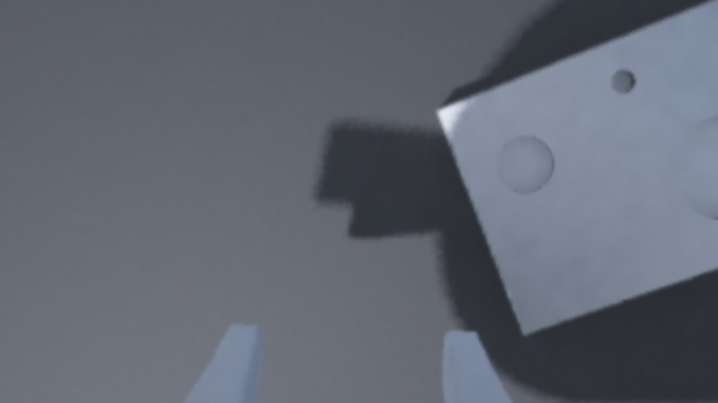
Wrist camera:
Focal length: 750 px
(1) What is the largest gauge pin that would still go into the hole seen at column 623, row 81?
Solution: 4 millimetres
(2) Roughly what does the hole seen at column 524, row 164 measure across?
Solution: 11 millimetres
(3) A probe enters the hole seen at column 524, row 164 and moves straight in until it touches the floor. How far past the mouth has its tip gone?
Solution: 3 millimetres
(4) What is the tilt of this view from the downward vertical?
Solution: 9°
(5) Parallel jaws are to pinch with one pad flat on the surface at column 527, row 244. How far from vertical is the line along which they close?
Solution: 0°
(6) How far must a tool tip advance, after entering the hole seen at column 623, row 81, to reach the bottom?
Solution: 4 millimetres
